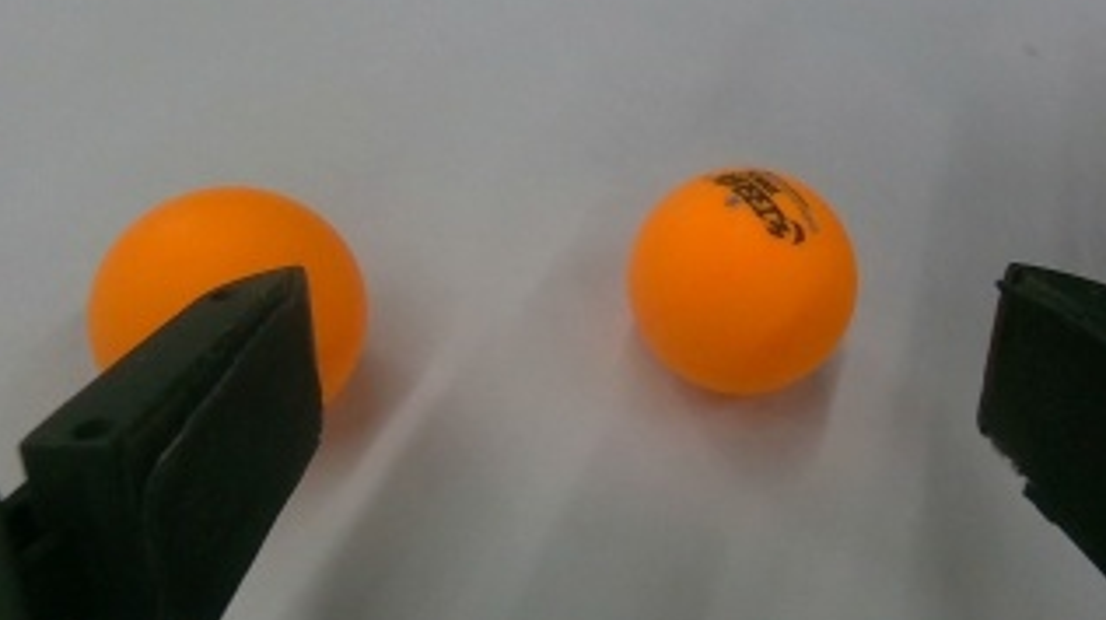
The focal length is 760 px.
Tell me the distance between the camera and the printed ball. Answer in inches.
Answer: approx. 4.7 in
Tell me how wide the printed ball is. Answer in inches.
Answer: approx. 1.5 in
